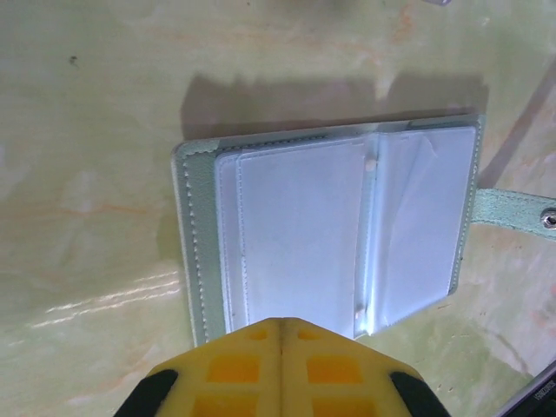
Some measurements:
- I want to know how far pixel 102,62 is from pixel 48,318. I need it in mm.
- 72 mm
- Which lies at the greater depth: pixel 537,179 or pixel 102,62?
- Pixel 537,179
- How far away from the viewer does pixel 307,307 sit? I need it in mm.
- 135 mm
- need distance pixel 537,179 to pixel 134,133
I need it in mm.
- 261 mm
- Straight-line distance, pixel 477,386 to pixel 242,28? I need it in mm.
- 323 mm
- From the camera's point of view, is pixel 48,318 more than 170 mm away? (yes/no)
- No
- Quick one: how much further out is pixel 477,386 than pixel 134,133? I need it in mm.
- 187 mm
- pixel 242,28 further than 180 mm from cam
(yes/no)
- No
